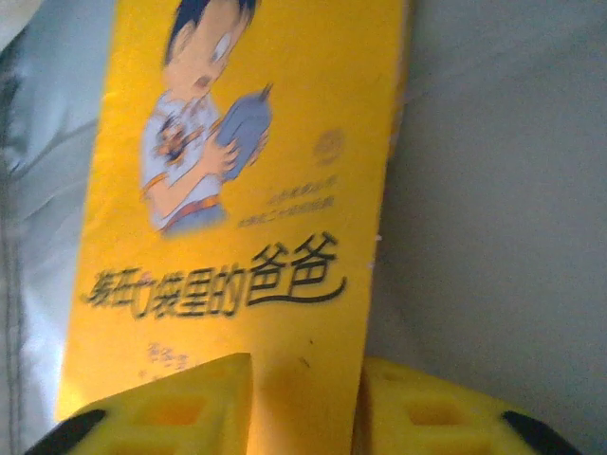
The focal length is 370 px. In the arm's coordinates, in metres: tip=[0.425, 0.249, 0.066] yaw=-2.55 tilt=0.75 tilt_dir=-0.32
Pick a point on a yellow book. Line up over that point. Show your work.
Yellow book: pixel (257, 190)
Going straight down, the gripper lands at: (305, 374)
Error right in the image ≈ -0.020 m
Error up in the image ≈ 0.051 m
Image right, in the arm's axes = (cos(yaw), sin(yaw)) = (cos(-2.55), sin(-2.55)) = (-0.830, -0.558)
Image up, in the arm's axes = (-sin(yaw), cos(yaw)) = (0.558, -0.830)
Move = error right * image right + error up * image up = -0.020 * (-0.830, -0.558) + 0.051 * (0.558, -0.830) = (0.045, -0.031) m
New position = tip + move = (0.425, 0.249) + (0.045, -0.031) = (0.470, 0.218) m
Distance to move = sqrt(0.045^2 + (-0.031)^2) = 0.055 m
Lined up already (within 0.02 m)? 0.055 >= 0.02, so no
